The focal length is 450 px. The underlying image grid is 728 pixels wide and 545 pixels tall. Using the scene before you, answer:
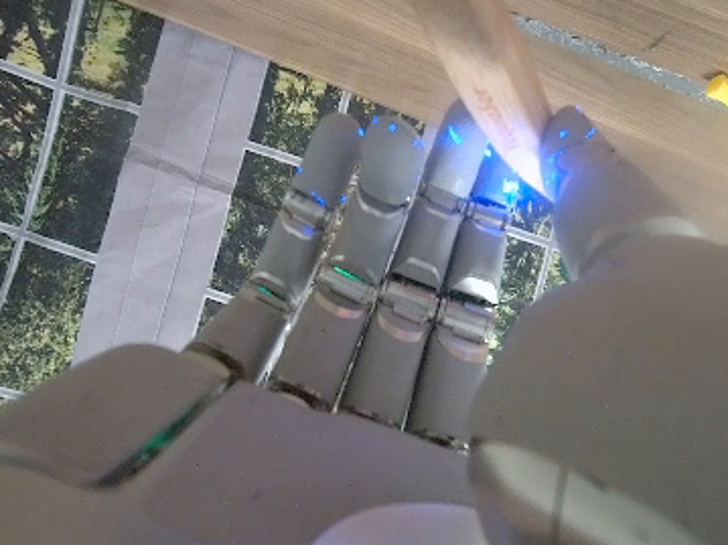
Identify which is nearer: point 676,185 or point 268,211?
point 676,185

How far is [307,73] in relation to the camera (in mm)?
639

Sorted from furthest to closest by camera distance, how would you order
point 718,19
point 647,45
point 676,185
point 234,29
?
point 234,29 > point 676,185 > point 647,45 > point 718,19

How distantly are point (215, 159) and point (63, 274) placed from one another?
25.4 centimetres

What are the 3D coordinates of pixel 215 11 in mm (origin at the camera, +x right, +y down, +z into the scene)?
(-170, -281, 575)

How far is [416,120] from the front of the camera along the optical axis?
636 mm

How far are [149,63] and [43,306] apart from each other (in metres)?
0.339

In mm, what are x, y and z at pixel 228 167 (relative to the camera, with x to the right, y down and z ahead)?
(-182, -131, 654)

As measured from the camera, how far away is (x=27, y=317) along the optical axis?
2.178ft

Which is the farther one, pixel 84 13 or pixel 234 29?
pixel 84 13

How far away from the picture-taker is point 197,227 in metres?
0.652

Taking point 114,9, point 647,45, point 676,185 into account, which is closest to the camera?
point 647,45

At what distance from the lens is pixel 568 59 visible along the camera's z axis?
1.286 feet

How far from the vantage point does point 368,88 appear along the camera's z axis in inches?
23.91

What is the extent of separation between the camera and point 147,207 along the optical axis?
2.162 ft

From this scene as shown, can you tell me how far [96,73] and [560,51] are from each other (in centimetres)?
61.1

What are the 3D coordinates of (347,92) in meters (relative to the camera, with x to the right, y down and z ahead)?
(-0.019, -0.226, 0.644)

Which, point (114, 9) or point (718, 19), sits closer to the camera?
point (718, 19)

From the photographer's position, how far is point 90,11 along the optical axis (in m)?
0.683

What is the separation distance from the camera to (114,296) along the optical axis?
65.4 cm

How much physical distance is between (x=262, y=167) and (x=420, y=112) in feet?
0.740

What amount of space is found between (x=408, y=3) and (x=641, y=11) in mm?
189

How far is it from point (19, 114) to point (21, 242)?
16.1 cm
